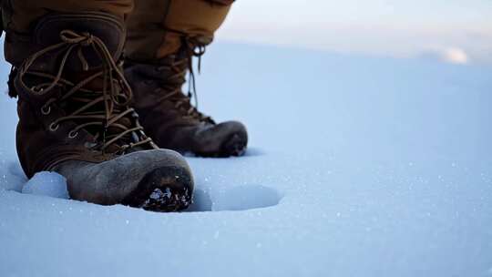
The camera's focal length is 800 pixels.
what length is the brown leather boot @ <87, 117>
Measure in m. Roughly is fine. It's about 0.30 m long.
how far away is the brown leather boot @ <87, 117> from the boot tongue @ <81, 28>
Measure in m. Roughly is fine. The distance is about 0.12 m.
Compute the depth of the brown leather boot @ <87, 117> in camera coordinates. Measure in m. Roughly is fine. Approximately 1.13 m.
